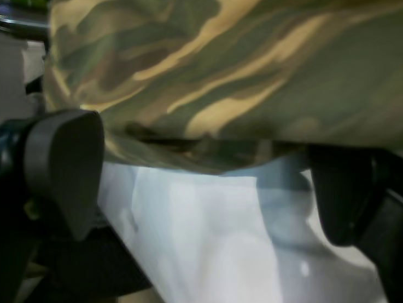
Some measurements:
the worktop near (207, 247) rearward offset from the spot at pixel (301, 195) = 8 cm.
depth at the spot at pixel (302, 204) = 14 cm.
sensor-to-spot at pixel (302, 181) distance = 14 cm.
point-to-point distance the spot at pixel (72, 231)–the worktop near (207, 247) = 16 cm.
